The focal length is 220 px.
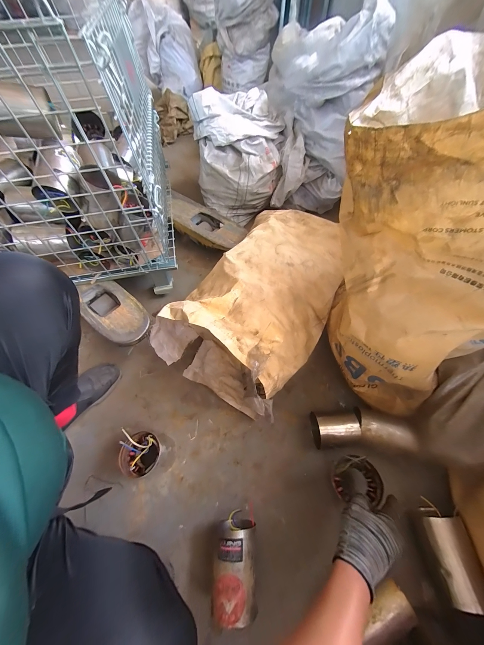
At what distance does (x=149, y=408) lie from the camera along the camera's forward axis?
67.5cm

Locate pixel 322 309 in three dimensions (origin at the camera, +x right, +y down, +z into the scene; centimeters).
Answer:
(21.9, -3.5, 60.0)

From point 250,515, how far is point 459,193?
71.6 centimetres

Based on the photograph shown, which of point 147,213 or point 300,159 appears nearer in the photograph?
point 147,213

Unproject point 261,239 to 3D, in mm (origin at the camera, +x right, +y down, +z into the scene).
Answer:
(57, -248, 655)

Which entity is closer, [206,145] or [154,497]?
[154,497]

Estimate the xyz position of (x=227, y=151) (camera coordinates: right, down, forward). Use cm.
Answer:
(-5.9, -68.2, 87.5)

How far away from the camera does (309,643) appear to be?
0.262 meters

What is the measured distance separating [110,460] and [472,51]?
108.6 cm

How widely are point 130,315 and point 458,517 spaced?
0.947 metres

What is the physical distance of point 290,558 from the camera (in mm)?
485

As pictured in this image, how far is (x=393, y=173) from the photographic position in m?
0.274

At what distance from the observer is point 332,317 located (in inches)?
23.85

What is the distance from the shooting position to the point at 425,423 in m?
0.520

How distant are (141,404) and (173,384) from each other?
11.1cm

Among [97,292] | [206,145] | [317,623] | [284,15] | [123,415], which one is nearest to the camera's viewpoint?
[317,623]

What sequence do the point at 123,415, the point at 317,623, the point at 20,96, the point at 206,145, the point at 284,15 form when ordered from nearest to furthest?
the point at 317,623 → the point at 20,96 → the point at 123,415 → the point at 206,145 → the point at 284,15

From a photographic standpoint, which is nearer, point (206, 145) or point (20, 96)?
point (20, 96)

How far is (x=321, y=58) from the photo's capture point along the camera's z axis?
0.721m

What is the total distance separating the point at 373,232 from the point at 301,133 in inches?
29.12

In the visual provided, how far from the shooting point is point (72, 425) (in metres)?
0.642

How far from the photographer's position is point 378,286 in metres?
0.379

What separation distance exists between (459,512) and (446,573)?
0.113m
